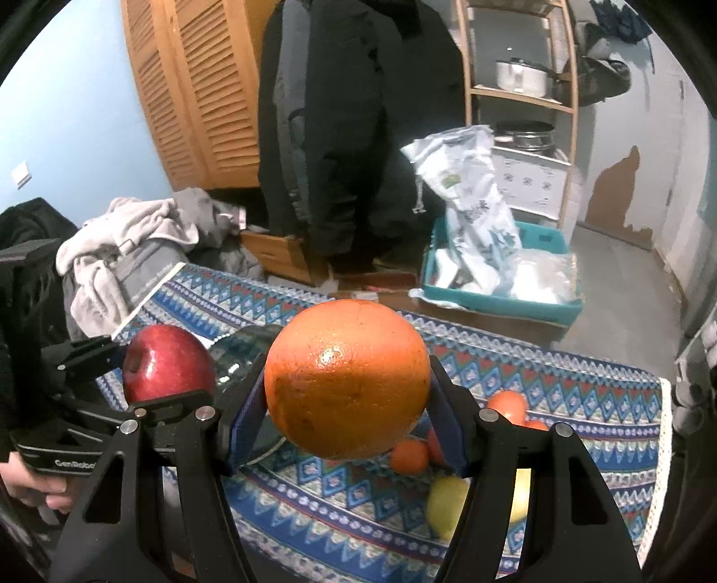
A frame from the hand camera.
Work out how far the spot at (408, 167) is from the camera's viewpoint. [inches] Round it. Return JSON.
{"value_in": 21}
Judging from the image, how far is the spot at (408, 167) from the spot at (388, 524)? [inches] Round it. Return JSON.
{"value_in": 24}
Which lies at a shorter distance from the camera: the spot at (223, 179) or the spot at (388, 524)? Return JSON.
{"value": "spot at (388, 524)"}
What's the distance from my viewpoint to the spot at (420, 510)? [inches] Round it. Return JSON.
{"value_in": 9}
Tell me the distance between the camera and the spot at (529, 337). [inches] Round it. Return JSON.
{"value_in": 19}
